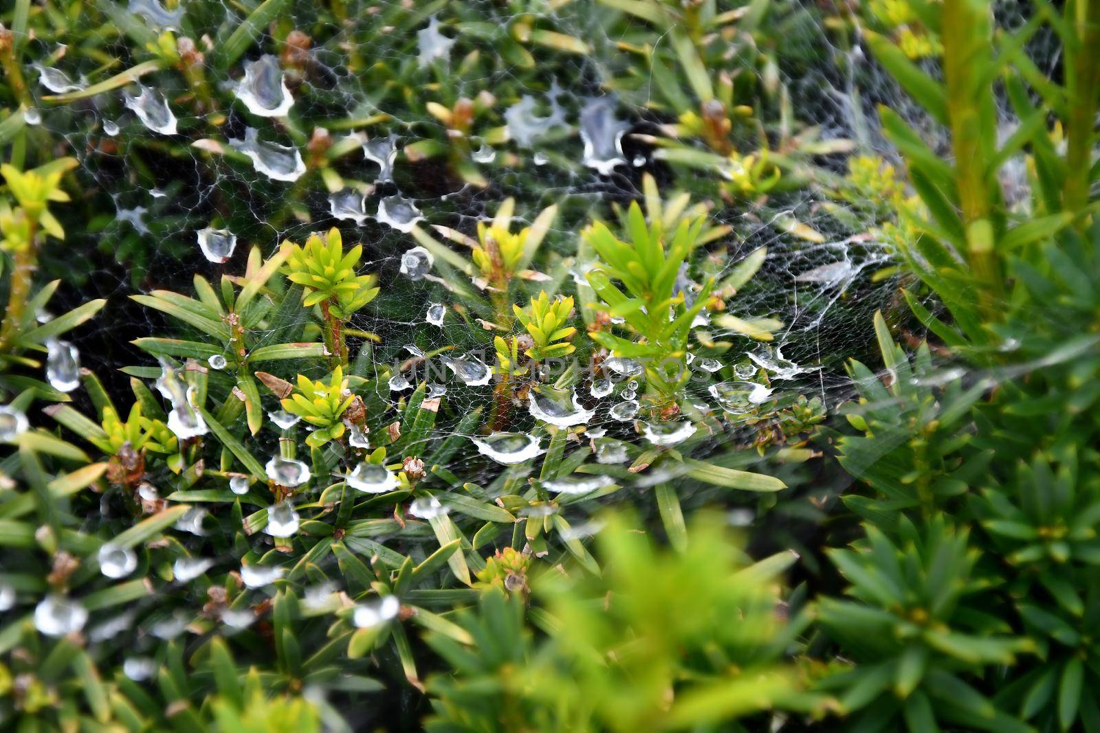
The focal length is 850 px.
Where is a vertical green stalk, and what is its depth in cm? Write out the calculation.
Pixel: (335, 339)
Edge pixels: (326, 300), (344, 368)
Size in pixels = √((344 - 326)² + (368 - 300)²) = 70 px
Actual size ≈ 1.6 cm
Distance = focal length · actual size / size in pixels = 850 · 1.6 / 70 = 19.4 cm
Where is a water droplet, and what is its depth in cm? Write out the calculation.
Pixel: (179, 403)
Edge pixels: (162, 358), (194, 436)
Size in pixels = √((194 - 162)² + (436 - 358)²) = 84 px
Actual size ≈ 1.7 cm
Distance = focal length · actual size / size in pixels = 850 · 1.7 / 84 = 17.2 cm
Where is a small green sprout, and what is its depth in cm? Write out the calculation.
Pixel: (647, 295)
Edge pixels: (634, 203), (665, 400)
Size in pixels = √((665 - 634)² + (400 - 203)²) = 199 px
Actual size ≈ 3.8 cm
Distance = focal length · actual size / size in pixels = 850 · 3.8 / 199 = 16.2 cm
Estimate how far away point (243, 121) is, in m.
0.236
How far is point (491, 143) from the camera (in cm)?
24.6
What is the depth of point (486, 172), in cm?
25.1
